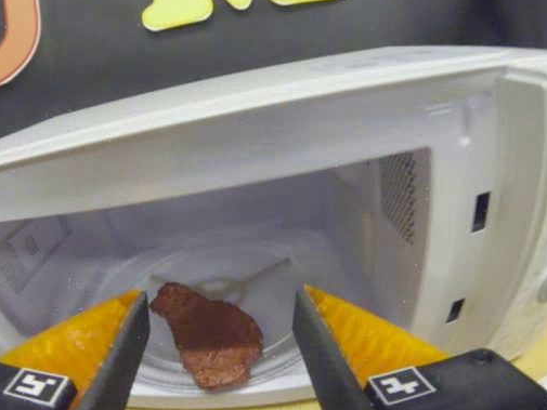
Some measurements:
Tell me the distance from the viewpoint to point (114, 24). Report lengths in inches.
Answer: 17.5 inches
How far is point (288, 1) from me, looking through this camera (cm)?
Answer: 47.8 centimeters
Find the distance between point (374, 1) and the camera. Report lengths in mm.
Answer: 487 millimeters
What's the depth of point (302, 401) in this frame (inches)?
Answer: 10.0 inches
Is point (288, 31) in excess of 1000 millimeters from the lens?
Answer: no
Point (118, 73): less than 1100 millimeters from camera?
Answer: yes
